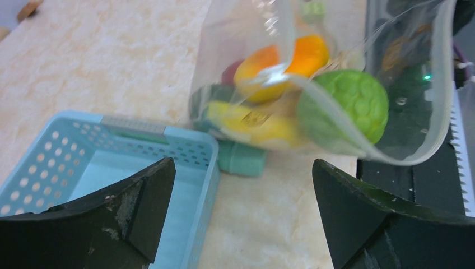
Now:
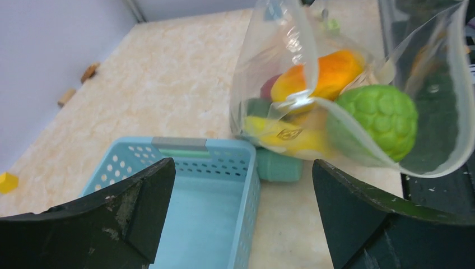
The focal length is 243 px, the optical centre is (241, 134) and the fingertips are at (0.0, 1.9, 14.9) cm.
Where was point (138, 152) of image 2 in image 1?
[85, 129]
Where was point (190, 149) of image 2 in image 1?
[146, 135]
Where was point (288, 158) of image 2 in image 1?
[253, 148]
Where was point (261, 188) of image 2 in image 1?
[220, 177]
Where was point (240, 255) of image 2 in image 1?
[194, 252]
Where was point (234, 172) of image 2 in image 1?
[193, 160]
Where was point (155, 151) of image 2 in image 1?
[105, 131]
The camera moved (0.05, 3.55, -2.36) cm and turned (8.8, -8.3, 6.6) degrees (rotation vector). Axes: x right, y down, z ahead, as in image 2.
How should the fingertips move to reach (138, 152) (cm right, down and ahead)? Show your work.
In image 1: (85, 129)
Lens distortion: small
Without the rotation = (85, 129) rotated by (-8.8, 8.3, -6.6) degrees = (132, 180)
Shift in y = 180 - 152 = 28 px
Pixels from centre = 180 - 134 = 46 px
Depth = (focal length × move down - pixels from centre × move ahead) / shift = (243 × 3.55 - 46 × (-2.36)) / 28 = (862.65 - (-108.56)) / 28 = 971.21 / 28 = 34.7 cm
Right of the camera = (x - centre x) × depth / focal length = (138 - 241) × 34.7 / 243 = -14.7 cm
Down from the camera = (y - centre y) × depth / focal length = (152 - 134) × 34.7 / 243 = 2.6 cm
Offset = (right, down, depth) - fingertips = (-14.7, 2.6, 34.7) - (0.0, 1.9, 14.9) = (-14.7, 0.7, 19.8) cm
Between the fingers? no
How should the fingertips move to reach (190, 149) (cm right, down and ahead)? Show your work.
In image 1: (146, 135)
Lens distortion: small
Without the rotation = (146, 135) rotated by (-8.8, 8.3, -6.6) degrees = (186, 180)
Shift in y = 180 - 149 = 31 px
Pixels from centre = 180 - 134 = 46 px
Depth = (focal length × move down - pixels from centre × move ahead) / shift = (243 × 3.55 - 46 × (-2.36)) / 31 = (862.65 - (-108.56)) / 31 = 971.21 / 31 = 31.3 cm
Right of the camera = (x - centre x) × depth / focal length = (190 - 241) × 31.3 / 243 = -6.6 cm
Down from the camera = (y - centre y) × depth / focal length = (149 - 134) × 31.3 / 243 = 1.9 cm
Offset = (right, down, depth) - fingertips = (-6.6, 1.9, 31.3) - (0.0, 1.9, 14.9) = (-6.6, 0.0, 16.4) cm
Between the fingers? no
